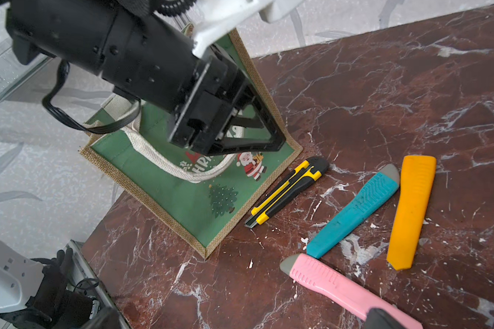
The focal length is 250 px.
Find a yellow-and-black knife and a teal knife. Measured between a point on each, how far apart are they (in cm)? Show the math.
Yellow-and-black knife: at (301, 178), depth ~ 39.3 cm
Teal knife: at (379, 189), depth ~ 32.1 cm
Gap in the image plane ~ 8.5 cm
Depth gap = 39.3 - 32.1 = 7.2 cm
Total distance = sqrt(gap in the image plane**2 + depth gap**2) = sqrt(8.5**2 + 7.2**2) = 11.1 cm
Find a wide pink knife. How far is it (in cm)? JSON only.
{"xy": [301, 266], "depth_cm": 31.7}
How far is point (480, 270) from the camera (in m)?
0.241
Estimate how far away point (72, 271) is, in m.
0.631
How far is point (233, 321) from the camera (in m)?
0.340
